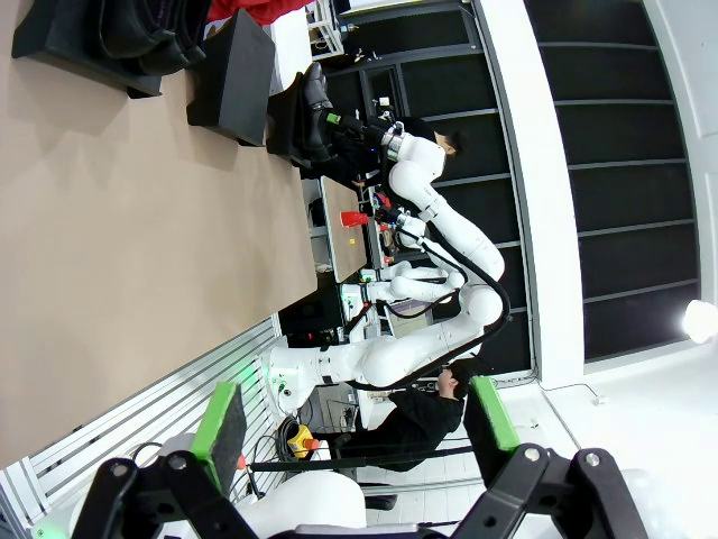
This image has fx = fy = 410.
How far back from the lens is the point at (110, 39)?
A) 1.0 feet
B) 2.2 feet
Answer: A
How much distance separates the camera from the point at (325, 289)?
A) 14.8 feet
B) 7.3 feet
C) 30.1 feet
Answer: B
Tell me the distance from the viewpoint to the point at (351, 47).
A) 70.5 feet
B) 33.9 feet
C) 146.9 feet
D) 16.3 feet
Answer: D
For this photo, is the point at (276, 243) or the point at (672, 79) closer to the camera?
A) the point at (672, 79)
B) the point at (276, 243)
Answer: B
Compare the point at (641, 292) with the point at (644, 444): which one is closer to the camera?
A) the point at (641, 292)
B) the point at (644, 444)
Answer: B
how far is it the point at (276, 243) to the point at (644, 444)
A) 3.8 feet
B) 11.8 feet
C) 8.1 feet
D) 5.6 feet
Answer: B
